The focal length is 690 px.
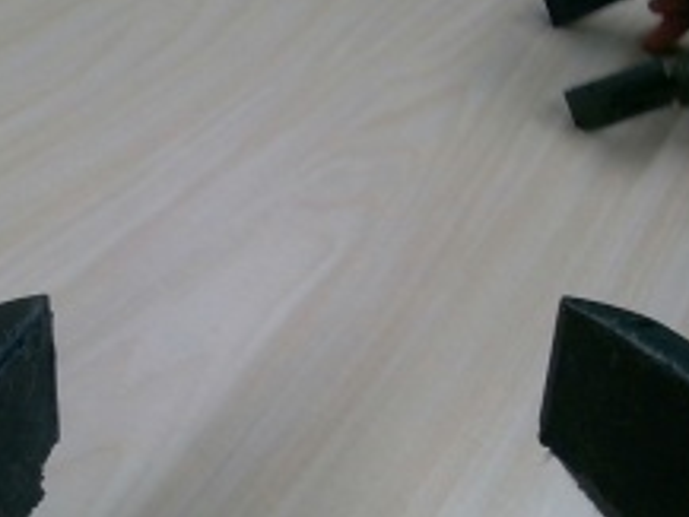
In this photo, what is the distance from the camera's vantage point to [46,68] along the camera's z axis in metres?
0.289

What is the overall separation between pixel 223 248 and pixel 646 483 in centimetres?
19.1

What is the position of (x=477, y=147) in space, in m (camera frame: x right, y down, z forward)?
(0.059, -0.050, 0.327)

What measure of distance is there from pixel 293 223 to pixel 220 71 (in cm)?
9.1

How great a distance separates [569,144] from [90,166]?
220 mm

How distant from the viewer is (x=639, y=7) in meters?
0.432

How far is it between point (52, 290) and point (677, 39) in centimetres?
35.4

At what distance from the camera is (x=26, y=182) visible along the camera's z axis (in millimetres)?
251

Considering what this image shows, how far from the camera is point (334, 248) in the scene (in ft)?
0.886

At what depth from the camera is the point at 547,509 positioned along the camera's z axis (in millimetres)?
229

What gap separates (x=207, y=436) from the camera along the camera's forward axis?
211 millimetres

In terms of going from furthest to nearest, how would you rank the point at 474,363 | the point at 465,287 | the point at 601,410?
the point at 465,287 > the point at 474,363 > the point at 601,410

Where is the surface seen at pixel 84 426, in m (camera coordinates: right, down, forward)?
(-0.080, 0.052, 0.201)

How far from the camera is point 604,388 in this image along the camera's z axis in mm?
93

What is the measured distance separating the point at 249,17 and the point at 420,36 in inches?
3.51

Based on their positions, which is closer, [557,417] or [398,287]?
[557,417]

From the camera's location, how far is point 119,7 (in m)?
0.325

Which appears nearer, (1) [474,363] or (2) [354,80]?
(1) [474,363]

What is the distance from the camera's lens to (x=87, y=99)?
11.19 inches

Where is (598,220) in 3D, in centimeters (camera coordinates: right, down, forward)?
(10.8, -1.6, 31.8)

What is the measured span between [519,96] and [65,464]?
0.896 feet

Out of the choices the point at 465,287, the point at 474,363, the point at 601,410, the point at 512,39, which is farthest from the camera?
the point at 512,39

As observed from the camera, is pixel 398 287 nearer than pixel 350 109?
Yes
